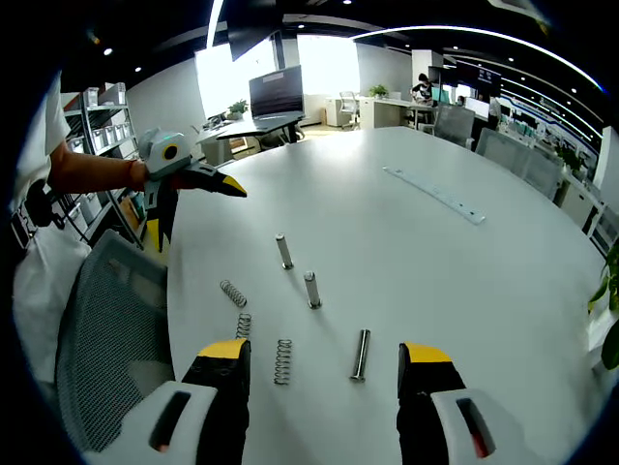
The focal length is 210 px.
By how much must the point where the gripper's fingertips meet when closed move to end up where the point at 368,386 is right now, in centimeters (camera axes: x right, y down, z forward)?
(4.6, 7.9, 4.4)

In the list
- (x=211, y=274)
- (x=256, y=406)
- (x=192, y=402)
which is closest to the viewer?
(x=192, y=402)

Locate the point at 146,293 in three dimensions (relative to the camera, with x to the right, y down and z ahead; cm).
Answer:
(-29.9, 8.1, 25.7)

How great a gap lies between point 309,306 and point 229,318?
10.8 cm

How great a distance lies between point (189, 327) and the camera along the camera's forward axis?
0.745 ft

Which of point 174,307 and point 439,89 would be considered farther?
point 439,89

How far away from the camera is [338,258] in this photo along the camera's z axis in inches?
11.81

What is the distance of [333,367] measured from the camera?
188 mm

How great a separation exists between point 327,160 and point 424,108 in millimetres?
3450

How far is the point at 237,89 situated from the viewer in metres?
2.79

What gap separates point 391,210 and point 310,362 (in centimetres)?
30.4

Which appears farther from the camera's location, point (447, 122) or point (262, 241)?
point (447, 122)

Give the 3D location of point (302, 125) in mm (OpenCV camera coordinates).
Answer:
(-372, -2700, 4011)

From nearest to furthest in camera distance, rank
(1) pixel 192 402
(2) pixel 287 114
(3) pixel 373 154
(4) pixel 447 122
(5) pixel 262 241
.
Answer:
(1) pixel 192 402 → (5) pixel 262 241 → (3) pixel 373 154 → (2) pixel 287 114 → (4) pixel 447 122

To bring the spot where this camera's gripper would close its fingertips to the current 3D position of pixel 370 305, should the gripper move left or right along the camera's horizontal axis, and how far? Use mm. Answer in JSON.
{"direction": "right", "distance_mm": 59}

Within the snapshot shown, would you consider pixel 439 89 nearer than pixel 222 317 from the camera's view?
No

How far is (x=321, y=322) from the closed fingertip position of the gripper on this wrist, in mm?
107

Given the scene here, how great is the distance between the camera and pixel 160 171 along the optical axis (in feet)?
0.73

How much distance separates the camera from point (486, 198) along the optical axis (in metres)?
0.40

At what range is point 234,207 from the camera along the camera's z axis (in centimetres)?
43.8

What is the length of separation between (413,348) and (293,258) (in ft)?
0.72

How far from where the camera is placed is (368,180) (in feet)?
1.54

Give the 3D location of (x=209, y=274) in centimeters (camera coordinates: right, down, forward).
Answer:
(-17.7, 4.5, 29.7)

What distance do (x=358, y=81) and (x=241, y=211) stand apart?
5.08 metres

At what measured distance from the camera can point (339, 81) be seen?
11.463 ft

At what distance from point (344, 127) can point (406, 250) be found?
4.42m

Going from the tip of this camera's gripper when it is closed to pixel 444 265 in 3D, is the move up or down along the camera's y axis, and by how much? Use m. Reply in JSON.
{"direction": "up", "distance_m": 0.033}
